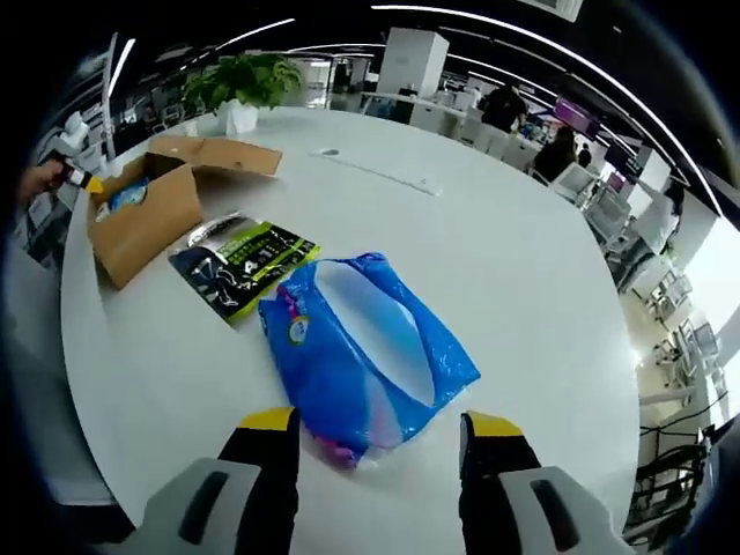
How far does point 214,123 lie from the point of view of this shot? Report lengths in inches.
Roughly 28.2 in.

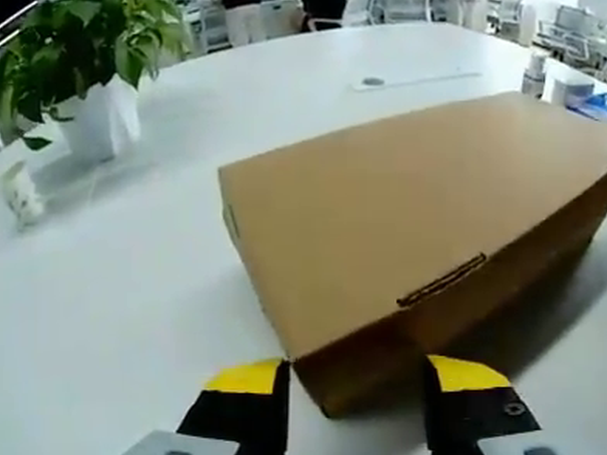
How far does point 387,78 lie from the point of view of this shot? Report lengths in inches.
Roughly 21.7 in.

